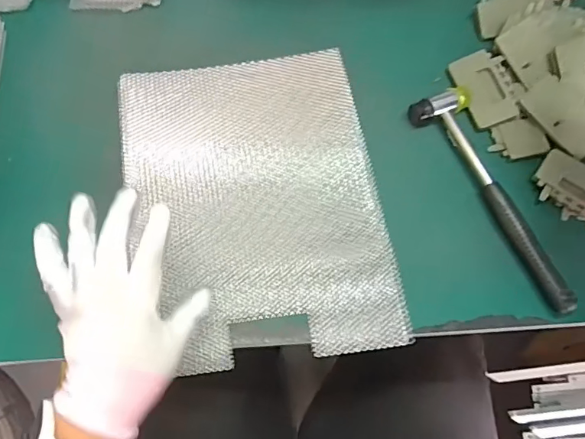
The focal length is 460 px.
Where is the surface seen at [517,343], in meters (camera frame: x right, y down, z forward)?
(0.514, 0.286, 1.125)

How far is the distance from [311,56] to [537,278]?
1.062 feet

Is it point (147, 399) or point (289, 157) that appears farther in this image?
point (289, 157)

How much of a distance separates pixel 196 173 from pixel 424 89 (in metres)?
0.271

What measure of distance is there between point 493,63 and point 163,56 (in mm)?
378

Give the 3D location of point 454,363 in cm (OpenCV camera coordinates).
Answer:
(19.6, 17.7, 58.7)

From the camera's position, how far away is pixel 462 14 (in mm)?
566

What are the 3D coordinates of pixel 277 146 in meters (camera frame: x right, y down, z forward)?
(-0.017, -0.077, 0.493)

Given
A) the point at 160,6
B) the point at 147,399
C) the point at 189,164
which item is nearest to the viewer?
the point at 147,399

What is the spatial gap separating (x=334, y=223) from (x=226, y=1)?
313 millimetres

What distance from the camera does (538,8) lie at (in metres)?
0.537

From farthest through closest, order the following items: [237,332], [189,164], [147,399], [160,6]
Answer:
[160,6], [189,164], [237,332], [147,399]

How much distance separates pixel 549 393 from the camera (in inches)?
24.54

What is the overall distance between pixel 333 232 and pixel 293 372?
640 mm

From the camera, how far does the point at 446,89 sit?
517 millimetres

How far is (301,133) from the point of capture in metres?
0.502

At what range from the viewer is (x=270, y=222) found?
46.3 centimetres

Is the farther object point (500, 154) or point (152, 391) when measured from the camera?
point (500, 154)

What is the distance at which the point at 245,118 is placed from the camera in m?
0.506

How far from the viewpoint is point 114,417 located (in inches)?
12.85

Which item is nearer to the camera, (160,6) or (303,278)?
(303,278)

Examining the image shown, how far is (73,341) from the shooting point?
333 mm

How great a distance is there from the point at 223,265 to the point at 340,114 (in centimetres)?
20.7
